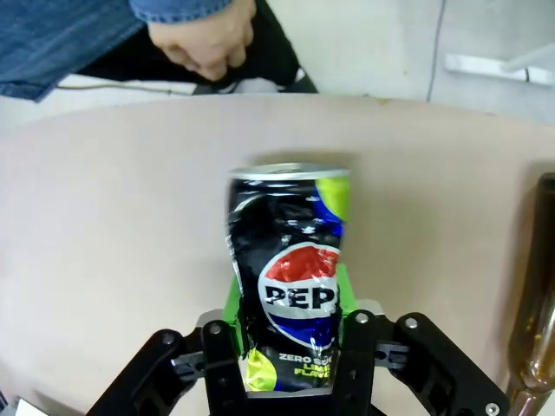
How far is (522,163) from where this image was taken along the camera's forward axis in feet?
0.441

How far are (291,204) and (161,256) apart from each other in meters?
0.106

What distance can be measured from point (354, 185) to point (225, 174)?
6.7 centimetres

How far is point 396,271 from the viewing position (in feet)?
0.523

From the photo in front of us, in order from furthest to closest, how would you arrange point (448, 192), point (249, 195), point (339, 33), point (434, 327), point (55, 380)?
point (339, 33) > point (55, 380) > point (448, 192) > point (249, 195) > point (434, 327)

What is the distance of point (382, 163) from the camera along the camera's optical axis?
149 mm

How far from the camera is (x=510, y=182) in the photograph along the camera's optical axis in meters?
0.138

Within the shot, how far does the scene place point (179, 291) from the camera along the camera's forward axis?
0.185 meters

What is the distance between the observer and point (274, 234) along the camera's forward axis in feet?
0.384

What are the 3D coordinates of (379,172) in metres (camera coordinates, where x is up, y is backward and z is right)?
(0.020, -0.151, 0.051)

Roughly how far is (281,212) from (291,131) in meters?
0.056

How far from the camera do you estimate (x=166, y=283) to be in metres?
0.186

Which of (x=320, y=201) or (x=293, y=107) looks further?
(x=293, y=107)

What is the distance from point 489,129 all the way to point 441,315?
0.107 metres

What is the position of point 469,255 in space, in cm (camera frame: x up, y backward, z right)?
(-2.3, -15.0, 10.5)

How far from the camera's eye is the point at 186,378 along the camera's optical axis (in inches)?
3.80

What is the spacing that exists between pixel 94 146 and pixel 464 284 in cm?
23.9

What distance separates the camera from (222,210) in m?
0.169

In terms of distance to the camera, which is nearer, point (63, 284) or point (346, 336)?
point (346, 336)

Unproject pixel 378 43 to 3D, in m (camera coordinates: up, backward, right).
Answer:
(0.496, -0.798, 0.295)

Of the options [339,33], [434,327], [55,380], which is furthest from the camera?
[339,33]

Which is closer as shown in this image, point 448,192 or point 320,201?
point 320,201

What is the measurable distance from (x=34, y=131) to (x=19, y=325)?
0.209m
